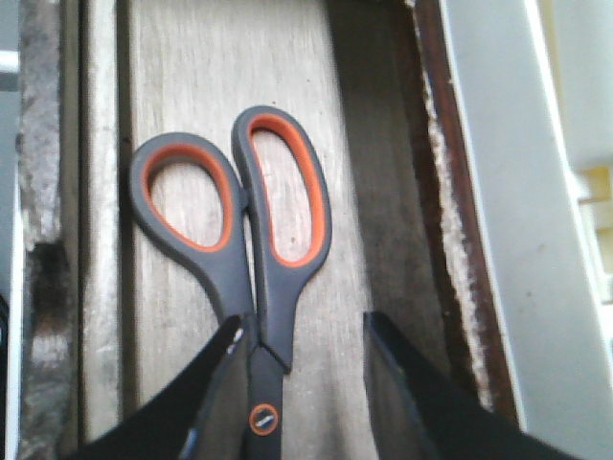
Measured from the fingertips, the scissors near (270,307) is 2.3 in away.
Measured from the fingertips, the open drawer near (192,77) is 5.1 in away.
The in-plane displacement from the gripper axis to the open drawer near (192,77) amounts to 1.9 in left and 2.3 in up.
